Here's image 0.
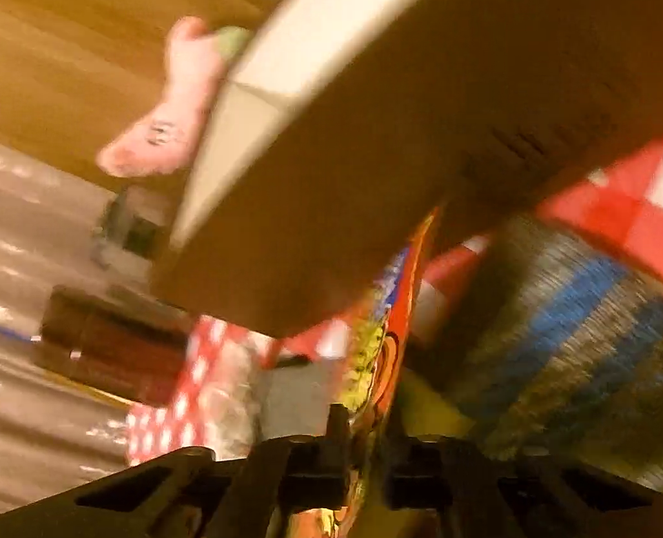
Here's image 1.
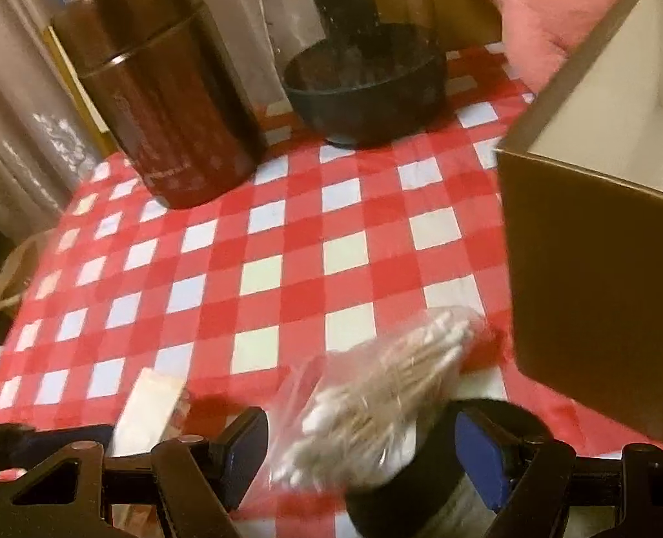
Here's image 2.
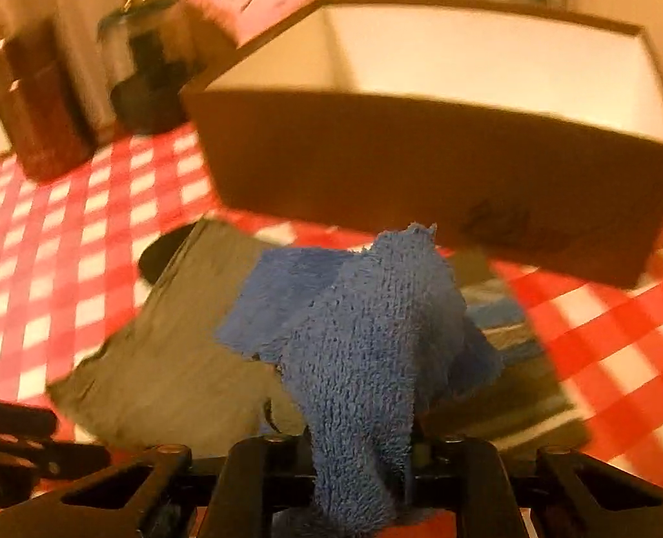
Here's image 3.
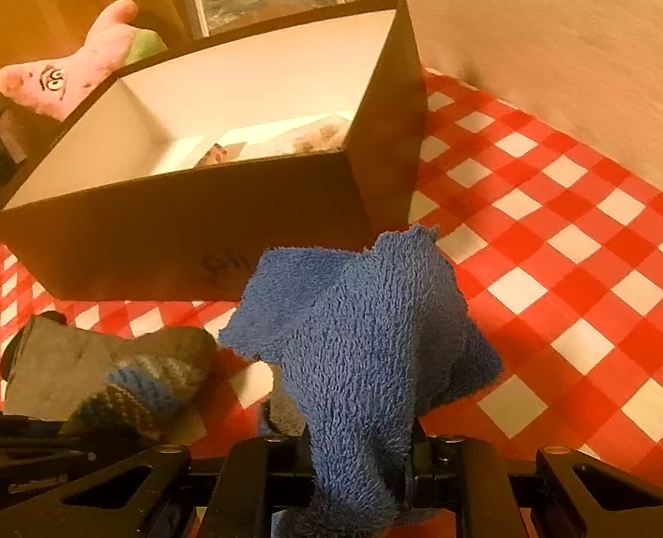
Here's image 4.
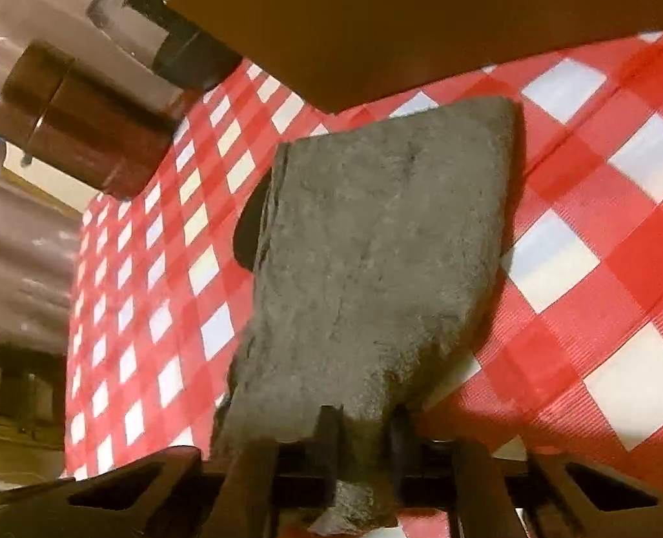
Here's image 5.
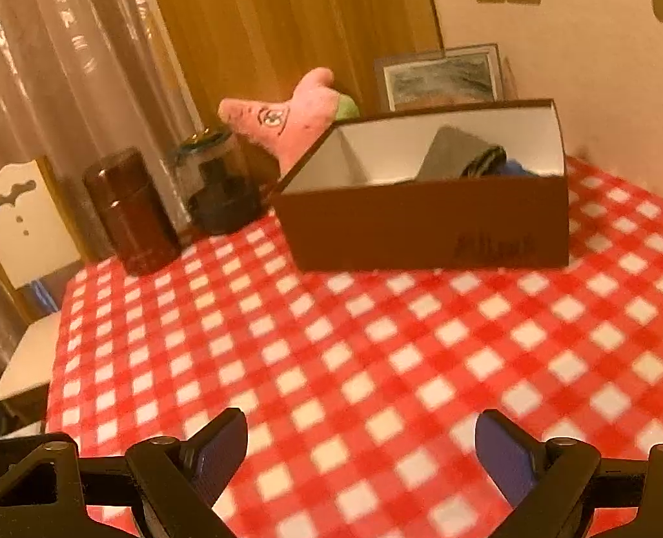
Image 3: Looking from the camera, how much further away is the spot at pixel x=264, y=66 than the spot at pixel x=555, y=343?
20.3 cm
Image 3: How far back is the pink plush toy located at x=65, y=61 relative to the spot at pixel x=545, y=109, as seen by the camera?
15.2 cm
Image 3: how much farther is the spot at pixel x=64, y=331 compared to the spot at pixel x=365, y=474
26.8 cm
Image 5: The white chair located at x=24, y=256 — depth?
139.5 cm
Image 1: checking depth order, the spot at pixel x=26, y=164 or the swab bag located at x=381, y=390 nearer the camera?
the swab bag located at x=381, y=390
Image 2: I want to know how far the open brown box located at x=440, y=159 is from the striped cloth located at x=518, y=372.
13.3 cm
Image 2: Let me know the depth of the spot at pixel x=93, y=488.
7.1 cm
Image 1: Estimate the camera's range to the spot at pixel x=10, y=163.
141.4 cm
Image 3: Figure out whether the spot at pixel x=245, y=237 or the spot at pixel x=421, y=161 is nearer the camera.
the spot at pixel x=245, y=237
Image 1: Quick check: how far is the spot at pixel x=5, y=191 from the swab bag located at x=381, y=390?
187.2 cm
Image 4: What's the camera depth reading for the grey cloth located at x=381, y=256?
16.8 cm
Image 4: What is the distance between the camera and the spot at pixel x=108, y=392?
35.8 cm
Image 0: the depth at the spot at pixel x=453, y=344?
19.8 cm
